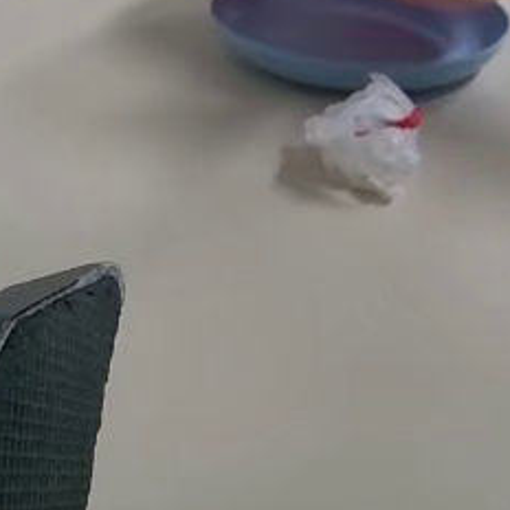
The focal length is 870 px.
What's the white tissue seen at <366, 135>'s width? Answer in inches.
The white tissue seen at <366, 135> has a width of 2 inches.
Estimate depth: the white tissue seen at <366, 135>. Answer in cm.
The white tissue seen at <366, 135> sits 40 centimetres from the camera.
